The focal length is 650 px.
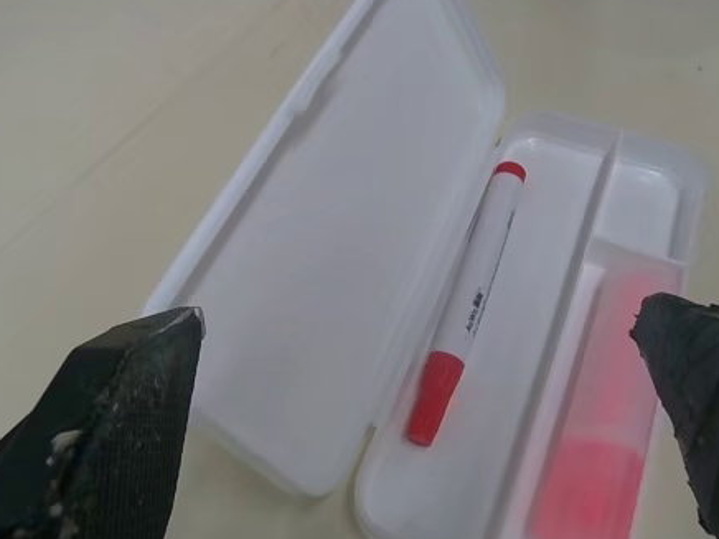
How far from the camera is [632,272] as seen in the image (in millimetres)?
253

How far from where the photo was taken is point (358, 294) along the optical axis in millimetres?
224

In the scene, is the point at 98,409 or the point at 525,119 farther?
the point at 525,119

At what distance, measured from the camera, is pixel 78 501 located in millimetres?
61

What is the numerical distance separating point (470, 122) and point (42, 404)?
0.240 metres

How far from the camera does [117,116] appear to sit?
12.62 inches

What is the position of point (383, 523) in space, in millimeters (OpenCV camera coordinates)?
(8, 84, 213)

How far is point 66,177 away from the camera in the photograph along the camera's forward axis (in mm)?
300

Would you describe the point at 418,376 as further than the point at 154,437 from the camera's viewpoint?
Yes

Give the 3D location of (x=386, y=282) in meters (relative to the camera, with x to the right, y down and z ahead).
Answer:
(0.010, 0.005, 0.237)

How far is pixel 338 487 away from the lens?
21.9 centimetres

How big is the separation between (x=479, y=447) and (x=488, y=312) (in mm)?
54

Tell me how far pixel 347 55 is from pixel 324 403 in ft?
0.376

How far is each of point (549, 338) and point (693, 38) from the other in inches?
7.70

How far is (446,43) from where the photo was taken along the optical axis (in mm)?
262

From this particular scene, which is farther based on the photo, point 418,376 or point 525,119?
point 525,119

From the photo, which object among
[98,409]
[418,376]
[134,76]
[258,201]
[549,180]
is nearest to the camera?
[98,409]

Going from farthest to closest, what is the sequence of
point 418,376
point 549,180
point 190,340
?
point 549,180 > point 418,376 > point 190,340

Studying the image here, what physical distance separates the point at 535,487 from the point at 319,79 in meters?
0.151

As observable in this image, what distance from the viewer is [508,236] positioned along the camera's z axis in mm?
270

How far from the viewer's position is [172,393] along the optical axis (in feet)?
0.294

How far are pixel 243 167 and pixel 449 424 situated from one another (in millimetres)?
116

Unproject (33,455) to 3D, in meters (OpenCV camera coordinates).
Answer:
(-0.031, 0.018, 0.062)
